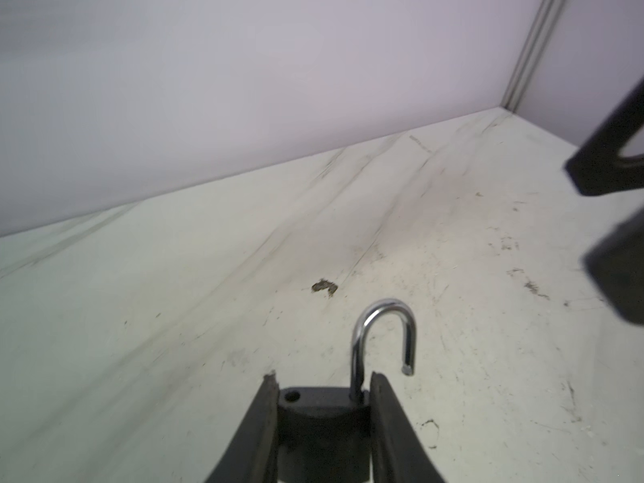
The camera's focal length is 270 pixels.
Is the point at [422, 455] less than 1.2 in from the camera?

nope

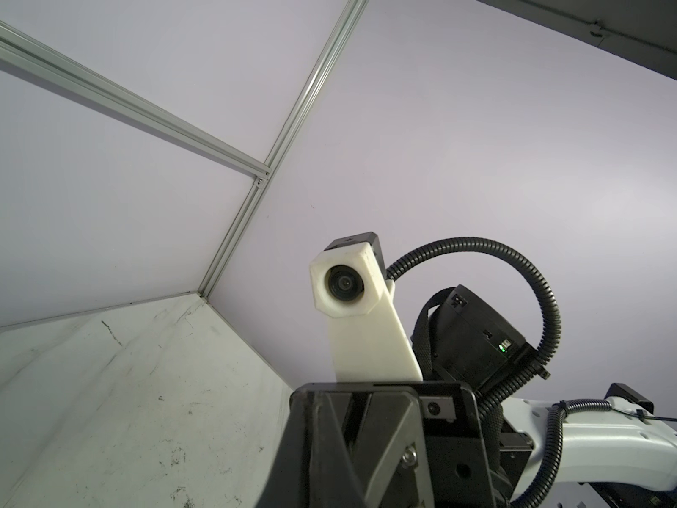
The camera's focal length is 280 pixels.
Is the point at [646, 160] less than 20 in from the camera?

nope

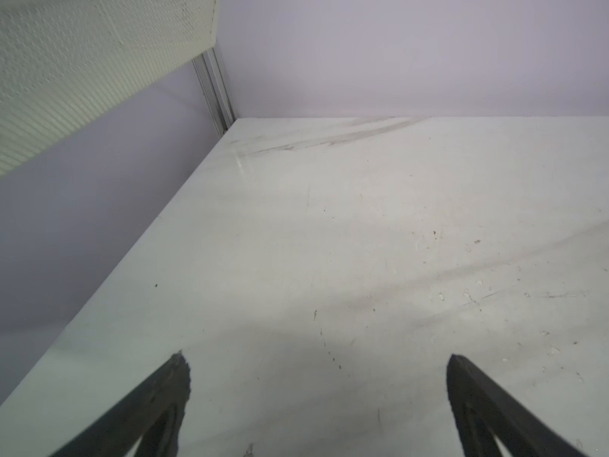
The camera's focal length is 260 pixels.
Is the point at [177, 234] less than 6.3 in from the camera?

nope

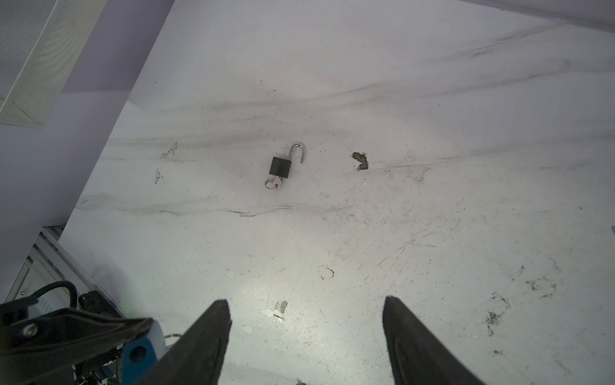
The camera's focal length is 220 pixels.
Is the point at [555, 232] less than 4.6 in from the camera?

nope

